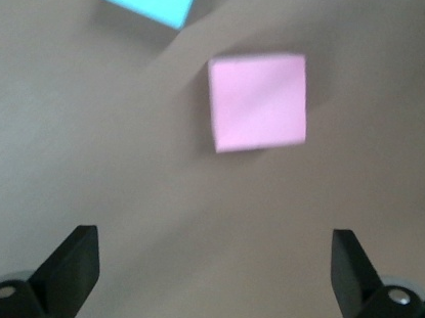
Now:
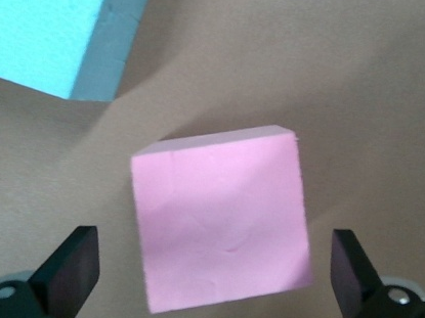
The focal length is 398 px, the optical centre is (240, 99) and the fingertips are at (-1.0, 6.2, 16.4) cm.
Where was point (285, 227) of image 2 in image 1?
[293, 110]
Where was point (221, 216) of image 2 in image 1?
[260, 100]
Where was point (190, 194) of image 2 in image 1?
[245, 87]
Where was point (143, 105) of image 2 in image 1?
[202, 34]
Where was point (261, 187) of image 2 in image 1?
[284, 86]
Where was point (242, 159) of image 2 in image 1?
[274, 69]
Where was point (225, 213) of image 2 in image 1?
[263, 99]
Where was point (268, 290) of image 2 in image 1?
[281, 143]
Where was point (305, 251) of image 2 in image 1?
[303, 125]
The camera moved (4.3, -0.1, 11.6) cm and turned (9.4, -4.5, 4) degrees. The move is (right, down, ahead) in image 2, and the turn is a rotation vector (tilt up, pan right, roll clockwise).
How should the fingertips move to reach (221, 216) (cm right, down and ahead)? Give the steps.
Same point in image 1: (260, 100)
Lens distortion: small
Without the rotation = (260, 100) rotated by (-9.4, 4.5, -4) degrees = (294, 164)
Parallax in x = 294 - 221 = 73 px
Pixels from centre = 294 - 240 = 54 px
Depth = (focal length * move right - pixels from centre * move ahead) / parallax = (398 * 4.3 - 54 * 11.6) / 73 = (1711.4 - 626.4) / 73 = 1085 / 73 = 14.9 cm
Right of the camera = (x - centre x) * depth / focal length = (221 - 240) * 14.9 / 398 = -0.7 cm
Down from the camera = (y - centre y) * depth / focal length = (216 - 99) * 14.9 / 398 = 4.4 cm
From the fingertips = (right, down, depth) - fingertips = (-0.7, 4.4, 14.9) - (-1.0, 6.2, 16.4) = (0.3, -1.8, -1.5) cm
Between the fingers? no
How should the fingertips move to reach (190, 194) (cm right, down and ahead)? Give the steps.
Same point in image 1: (245, 87)
Lens distortion: small
Without the rotation = (245, 87) rotated by (-9.4, 4.5, -4) degrees = (278, 151)
Parallax in x = 278 - 190 = 88 px
Pixels from centre = 278 - 240 = 38 px
Depth = (focal length * move right - pixels from centre * move ahead) / parallax = (398 * 4.3 - 38 * 11.6) / 88 = (1711.4 - 440.8) / 88 = 1270.6 / 88 = 14.4 cm
Right of the camera = (x - centre x) * depth / focal length = (190 - 240) * 14.4 / 398 = -1.8 cm
Down from the camera = (y - centre y) * depth / focal length = (194 - 99) * 14.4 / 398 = 3.4 cm
From the fingertips = (right, down, depth) - fingertips = (-1.8, 3.4, 14.4) - (-1.0, 6.2, 16.4) = (-0.8, -2.8, -2.0) cm
Between the fingers? no
